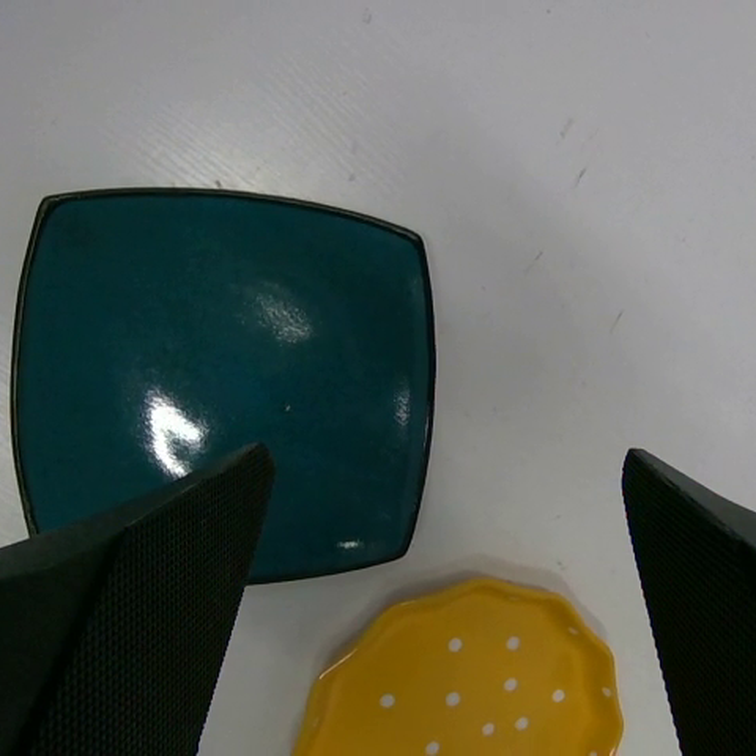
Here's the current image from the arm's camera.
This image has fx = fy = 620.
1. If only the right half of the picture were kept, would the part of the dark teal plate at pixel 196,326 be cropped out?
yes
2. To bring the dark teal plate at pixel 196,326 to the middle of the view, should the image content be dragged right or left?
right
